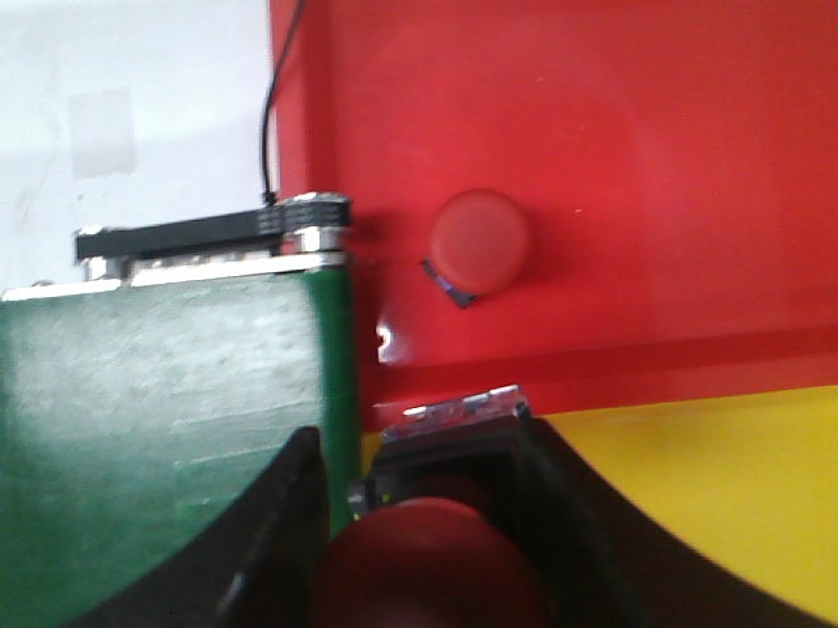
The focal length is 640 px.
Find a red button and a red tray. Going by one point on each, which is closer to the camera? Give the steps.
Red button: pixel (426, 569), depth ≈ 8.7 cm
Red tray: pixel (589, 118), depth ≈ 31.0 cm
Compare the depths: 8.7 < 31.0
Answer: red button
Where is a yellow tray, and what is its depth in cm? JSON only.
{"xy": [707, 486], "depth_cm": 30.1}
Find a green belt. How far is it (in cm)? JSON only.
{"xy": [172, 433], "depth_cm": 23.7}
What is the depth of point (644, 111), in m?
0.310
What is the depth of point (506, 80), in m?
0.312
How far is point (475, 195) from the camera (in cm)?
23.1
